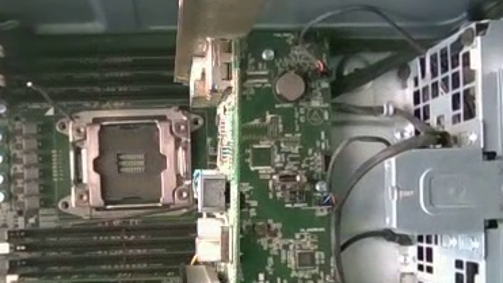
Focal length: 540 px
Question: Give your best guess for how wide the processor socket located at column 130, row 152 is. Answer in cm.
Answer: about 8.3 cm

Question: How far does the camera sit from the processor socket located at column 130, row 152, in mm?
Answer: about 374 mm

